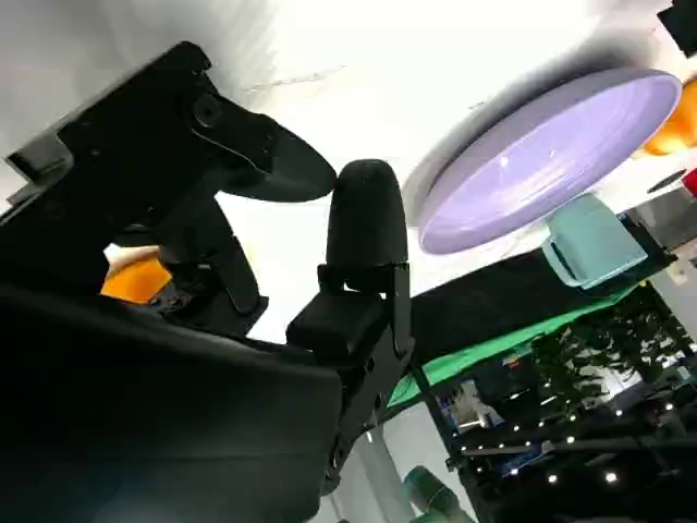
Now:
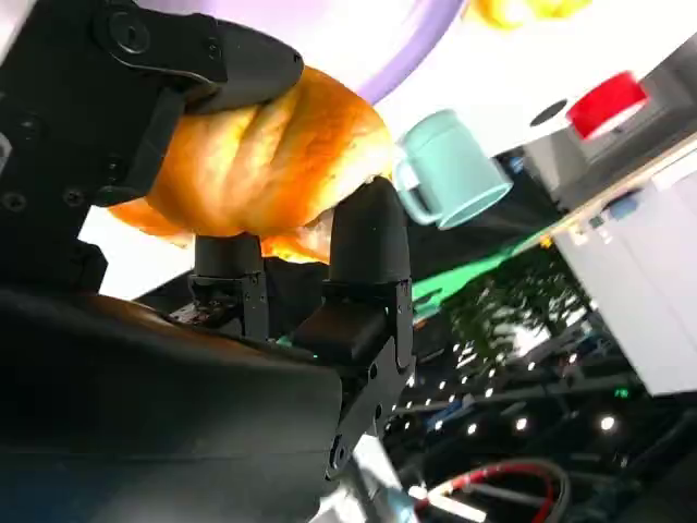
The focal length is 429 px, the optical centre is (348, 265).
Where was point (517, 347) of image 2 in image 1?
[606, 391]
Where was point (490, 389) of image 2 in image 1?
[572, 436]
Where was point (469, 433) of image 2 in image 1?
[551, 483]
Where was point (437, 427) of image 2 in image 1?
[513, 474]
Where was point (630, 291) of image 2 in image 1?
out of view
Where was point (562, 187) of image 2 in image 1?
[656, 228]
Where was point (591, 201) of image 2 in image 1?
[692, 241]
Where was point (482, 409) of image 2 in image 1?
[564, 457]
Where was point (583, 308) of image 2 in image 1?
[680, 352]
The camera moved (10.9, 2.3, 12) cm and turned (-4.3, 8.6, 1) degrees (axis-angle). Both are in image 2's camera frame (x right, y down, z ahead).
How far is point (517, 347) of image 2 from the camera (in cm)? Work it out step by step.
Same point in image 1: (606, 391)
Lens distortion: small
With the camera's turn undone = (606, 391) rotated by (4.3, -8.6, -1) degrees = (523, 345)
Disparity in x = 523 − 517 = 6 px, too small to triangulate
Depth by eye ≈ 409.4 cm
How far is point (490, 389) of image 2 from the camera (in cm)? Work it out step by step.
Same point in image 1: (572, 436)
Lens distortion: small
With the camera's turn undone = (572, 436) rotated by (4.3, -8.6, -1) degrees = (493, 387)
Disparity in x = 493 − 490 = 3 px, too small to triangulate
Depth by eye ≈ 492.2 cm
